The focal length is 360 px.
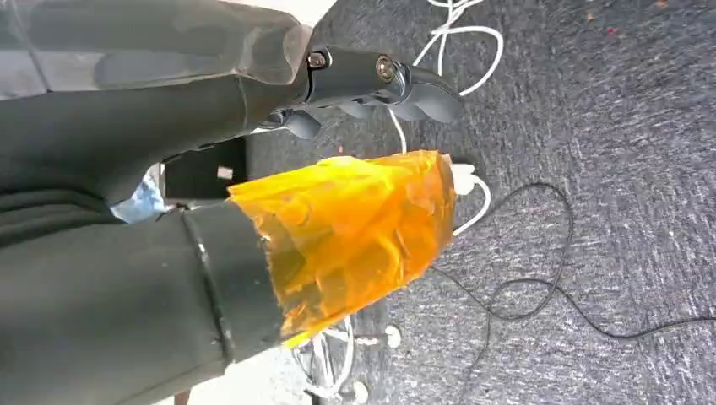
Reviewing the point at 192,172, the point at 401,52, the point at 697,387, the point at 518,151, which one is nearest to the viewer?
the point at 697,387

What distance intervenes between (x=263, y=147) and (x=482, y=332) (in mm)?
1079

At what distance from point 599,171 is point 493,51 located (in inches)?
11.09

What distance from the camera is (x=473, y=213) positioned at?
0.67 metres

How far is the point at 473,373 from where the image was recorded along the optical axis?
662mm

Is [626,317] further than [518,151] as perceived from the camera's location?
No

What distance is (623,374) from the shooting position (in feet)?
1.58

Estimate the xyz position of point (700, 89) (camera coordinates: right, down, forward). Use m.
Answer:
(0.404, -0.138, 0.429)

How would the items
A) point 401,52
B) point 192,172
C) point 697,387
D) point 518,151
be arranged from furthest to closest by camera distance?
point 192,172
point 401,52
point 518,151
point 697,387

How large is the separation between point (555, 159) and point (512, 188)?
0.08m

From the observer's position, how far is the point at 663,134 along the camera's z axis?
45.6 centimetres

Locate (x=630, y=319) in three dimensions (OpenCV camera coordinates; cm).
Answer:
(35.7, 15.4, 48.0)

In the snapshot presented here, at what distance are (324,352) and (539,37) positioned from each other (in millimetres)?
876

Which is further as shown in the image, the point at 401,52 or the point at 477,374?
the point at 401,52

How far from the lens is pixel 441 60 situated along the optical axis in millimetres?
734

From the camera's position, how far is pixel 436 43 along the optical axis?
742mm

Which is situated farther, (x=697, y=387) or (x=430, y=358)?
(x=430, y=358)

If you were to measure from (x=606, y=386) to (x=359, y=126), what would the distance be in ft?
2.38

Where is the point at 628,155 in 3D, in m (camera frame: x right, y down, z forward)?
(0.358, -0.066, 0.485)

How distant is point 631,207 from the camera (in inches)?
18.98

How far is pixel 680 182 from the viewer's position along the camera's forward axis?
442 millimetres

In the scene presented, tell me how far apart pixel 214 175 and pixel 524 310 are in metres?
1.22

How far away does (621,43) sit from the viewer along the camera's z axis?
492 mm
